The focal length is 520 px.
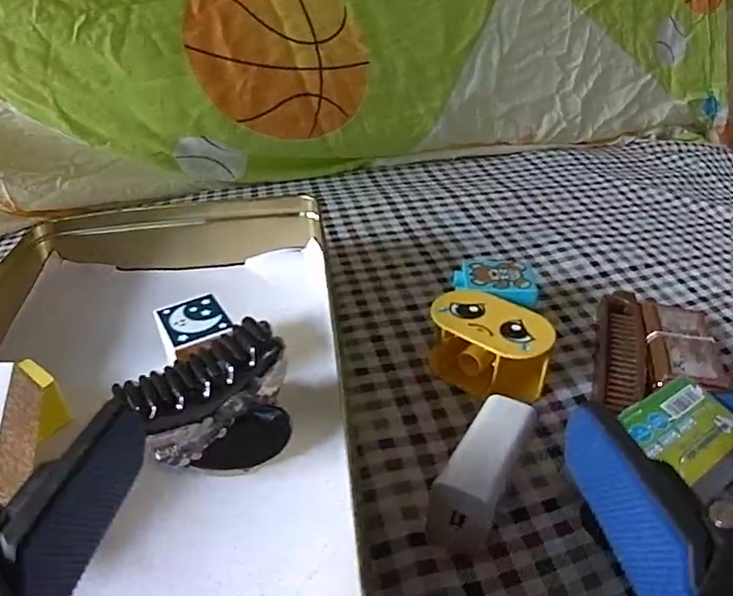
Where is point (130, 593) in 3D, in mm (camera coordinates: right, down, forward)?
(-79, 102, 139)

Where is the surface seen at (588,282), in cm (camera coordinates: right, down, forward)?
(14.4, -0.8, 30.9)

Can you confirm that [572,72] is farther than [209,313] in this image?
Yes

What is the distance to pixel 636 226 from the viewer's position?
0.378 metres

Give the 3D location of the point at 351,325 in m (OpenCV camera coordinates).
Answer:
(-0.008, 0.015, 0.281)

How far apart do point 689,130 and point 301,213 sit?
568 mm

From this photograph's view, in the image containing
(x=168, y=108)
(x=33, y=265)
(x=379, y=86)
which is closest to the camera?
(x=33, y=265)

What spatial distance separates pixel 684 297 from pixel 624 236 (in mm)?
88

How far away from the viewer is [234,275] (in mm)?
315

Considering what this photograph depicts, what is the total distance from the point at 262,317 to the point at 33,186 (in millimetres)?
281

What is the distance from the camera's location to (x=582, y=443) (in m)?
0.105

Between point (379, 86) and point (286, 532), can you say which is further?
point (379, 86)

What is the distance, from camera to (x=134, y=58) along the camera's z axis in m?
0.337

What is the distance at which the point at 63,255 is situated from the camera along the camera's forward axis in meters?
0.305

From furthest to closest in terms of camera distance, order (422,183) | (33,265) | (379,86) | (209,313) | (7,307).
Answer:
1. (422,183)
2. (379,86)
3. (33,265)
4. (7,307)
5. (209,313)

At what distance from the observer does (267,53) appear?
1.215ft

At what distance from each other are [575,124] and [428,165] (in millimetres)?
182

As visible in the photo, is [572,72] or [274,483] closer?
[274,483]

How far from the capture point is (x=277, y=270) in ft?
1.035

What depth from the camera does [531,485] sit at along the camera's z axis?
0.611ft

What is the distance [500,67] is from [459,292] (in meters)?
0.306

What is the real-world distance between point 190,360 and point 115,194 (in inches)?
12.12

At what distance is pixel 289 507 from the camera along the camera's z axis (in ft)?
0.577
